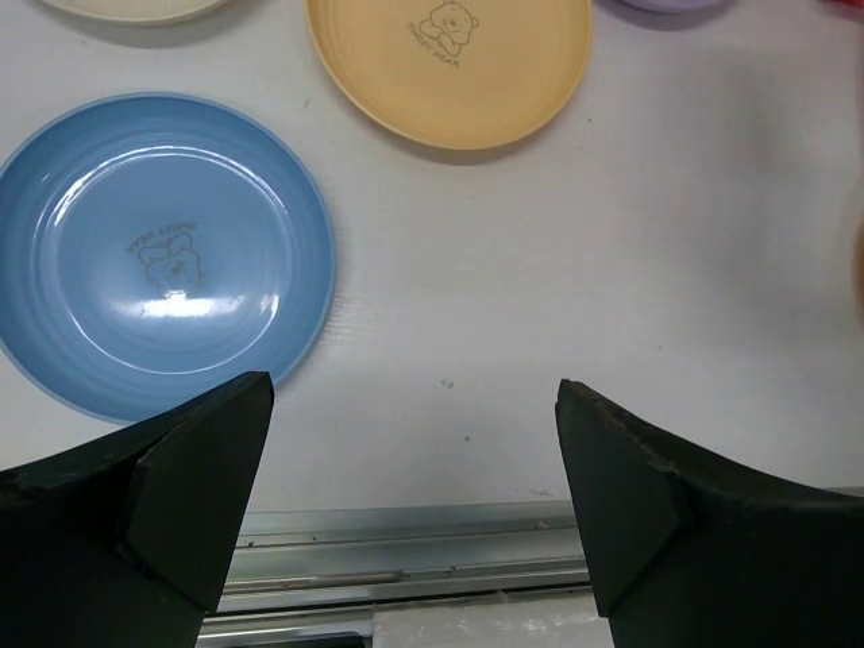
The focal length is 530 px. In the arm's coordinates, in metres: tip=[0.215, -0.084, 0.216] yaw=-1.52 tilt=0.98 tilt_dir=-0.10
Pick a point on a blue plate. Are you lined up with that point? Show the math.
Blue plate: at (169, 257)
Spot straight below the gripper: (358, 379)
Gap right in the image: about -0.118 m
Gap up in the image: about 0.074 m
Image right, in the arm's axes = (cos(yaw), sin(yaw)) = (cos(-1.52), sin(-1.52)) = (0.051, -0.999)
Image up, in the arm's axes = (-sin(yaw), cos(yaw)) = (0.999, 0.051)
Move = gap right * image right + gap up * image up = -0.118 * (0.051, -0.999) + 0.074 * (0.999, 0.051) = (0.068, 0.122) m
Target = tip + move = (0.215, -0.084) + (0.068, 0.122) = (0.283, 0.038) m
Distance to move = sqrt(0.068^2 + 0.122^2) = 0.140 m
Lined up (within 0.02 m)? 0.140 >= 0.02, so no
